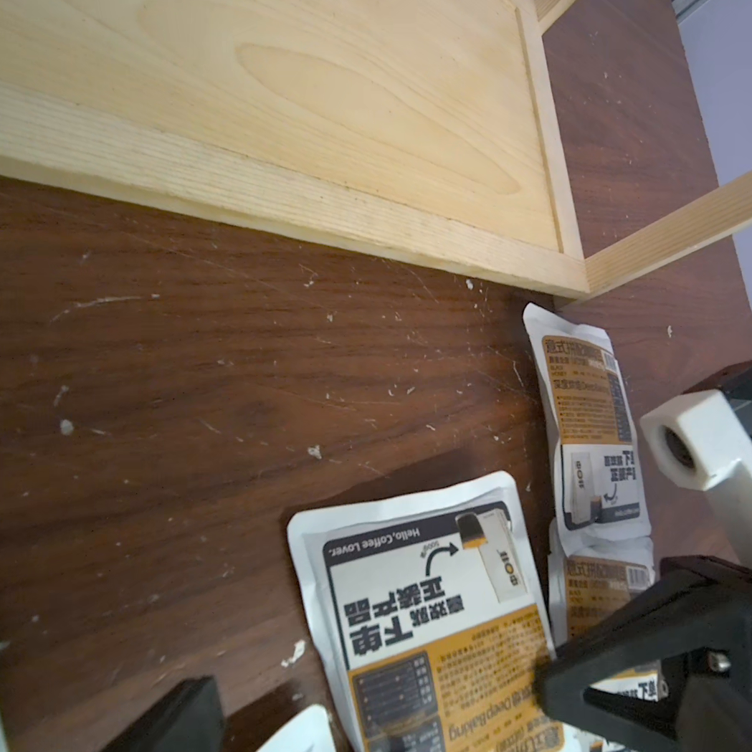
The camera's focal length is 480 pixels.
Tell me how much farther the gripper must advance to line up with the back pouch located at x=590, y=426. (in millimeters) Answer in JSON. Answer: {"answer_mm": 160}
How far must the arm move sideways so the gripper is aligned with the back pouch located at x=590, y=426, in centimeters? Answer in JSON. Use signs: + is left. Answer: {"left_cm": -8.0}
